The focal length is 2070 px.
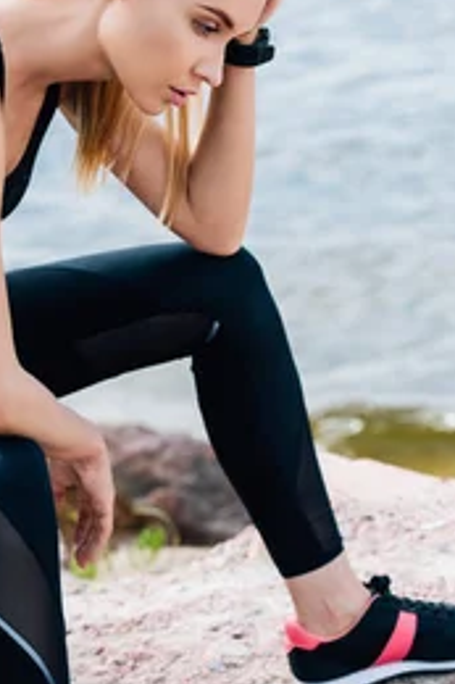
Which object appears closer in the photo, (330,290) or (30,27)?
(30,27)

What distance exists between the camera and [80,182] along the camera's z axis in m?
3.77

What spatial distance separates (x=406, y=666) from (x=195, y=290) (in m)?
0.85

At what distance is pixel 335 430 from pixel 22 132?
16.1ft

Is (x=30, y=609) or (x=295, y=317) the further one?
(x=295, y=317)

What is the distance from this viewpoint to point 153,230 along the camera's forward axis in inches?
400

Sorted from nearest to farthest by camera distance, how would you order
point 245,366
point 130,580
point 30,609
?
point 30,609, point 245,366, point 130,580

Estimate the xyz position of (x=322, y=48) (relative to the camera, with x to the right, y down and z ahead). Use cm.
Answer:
(56, -174, 1228)

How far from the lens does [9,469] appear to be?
3249mm

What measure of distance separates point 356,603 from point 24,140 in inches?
44.5

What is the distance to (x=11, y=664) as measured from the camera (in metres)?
3.22

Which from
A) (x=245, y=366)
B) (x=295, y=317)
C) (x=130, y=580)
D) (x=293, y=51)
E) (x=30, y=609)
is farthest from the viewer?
(x=293, y=51)

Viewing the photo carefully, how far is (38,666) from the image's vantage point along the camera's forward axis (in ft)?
10.6

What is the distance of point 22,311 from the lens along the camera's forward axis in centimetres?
387

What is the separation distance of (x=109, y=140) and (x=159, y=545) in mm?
2523

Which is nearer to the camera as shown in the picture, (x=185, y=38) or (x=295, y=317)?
(x=185, y=38)

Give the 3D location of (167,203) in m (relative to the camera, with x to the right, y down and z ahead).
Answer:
(-0.11, -0.26, 3.93)

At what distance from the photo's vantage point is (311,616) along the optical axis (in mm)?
4026

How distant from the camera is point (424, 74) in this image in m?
11.8

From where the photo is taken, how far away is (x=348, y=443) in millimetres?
8205

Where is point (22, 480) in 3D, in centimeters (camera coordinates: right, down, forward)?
(-32, 22, 325)

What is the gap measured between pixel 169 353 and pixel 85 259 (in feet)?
0.80

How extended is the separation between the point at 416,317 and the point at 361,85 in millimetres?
2699
